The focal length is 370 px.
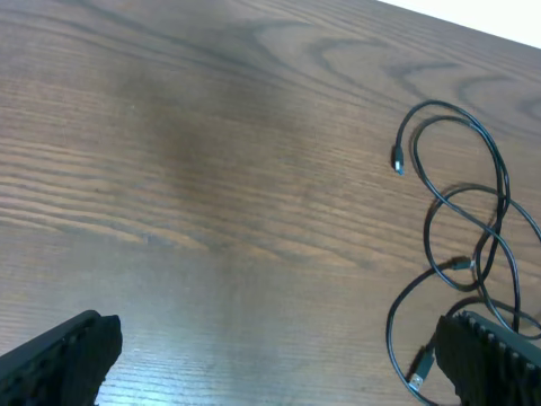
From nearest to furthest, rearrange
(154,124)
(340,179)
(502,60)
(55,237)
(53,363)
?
(53,363)
(55,237)
(154,124)
(340,179)
(502,60)

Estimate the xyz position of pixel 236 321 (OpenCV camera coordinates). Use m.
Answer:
(-0.033, 0.116, 0.358)

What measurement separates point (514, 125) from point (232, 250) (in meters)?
0.418

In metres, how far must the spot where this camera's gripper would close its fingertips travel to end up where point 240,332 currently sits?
0.279

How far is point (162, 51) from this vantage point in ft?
1.312

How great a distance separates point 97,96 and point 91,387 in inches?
13.72

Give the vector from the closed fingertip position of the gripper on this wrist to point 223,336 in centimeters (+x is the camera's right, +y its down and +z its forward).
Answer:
(-4.7, 9.5, 25.8)

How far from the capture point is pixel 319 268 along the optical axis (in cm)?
38.7

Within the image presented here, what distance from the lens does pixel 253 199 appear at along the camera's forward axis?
38.7cm

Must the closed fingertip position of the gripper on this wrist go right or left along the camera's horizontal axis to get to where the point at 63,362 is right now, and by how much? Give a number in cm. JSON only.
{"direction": "left", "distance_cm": 4.6}

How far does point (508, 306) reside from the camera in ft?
1.399

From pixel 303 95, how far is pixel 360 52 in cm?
10.2

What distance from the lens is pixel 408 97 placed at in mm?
457

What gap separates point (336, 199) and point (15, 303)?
322 millimetres

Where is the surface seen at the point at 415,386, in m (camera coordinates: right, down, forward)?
(0.154, 0.194, 0.381)

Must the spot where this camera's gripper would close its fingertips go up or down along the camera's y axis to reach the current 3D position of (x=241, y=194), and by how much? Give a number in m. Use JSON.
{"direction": "up", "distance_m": 0.043}

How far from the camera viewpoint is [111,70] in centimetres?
38.4

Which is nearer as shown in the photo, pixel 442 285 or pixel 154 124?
pixel 154 124

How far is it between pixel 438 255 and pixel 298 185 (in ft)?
0.610

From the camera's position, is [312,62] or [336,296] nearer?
[336,296]

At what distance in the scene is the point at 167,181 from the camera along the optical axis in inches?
14.66

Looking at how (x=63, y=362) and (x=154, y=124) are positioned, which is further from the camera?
(x=154, y=124)

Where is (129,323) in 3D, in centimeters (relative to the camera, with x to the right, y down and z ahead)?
(-12.9, 11.0, 33.7)

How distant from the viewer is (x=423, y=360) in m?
0.387

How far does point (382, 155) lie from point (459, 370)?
0.365 meters

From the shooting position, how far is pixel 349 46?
1.489ft

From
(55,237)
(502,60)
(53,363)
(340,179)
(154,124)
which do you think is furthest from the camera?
(502,60)
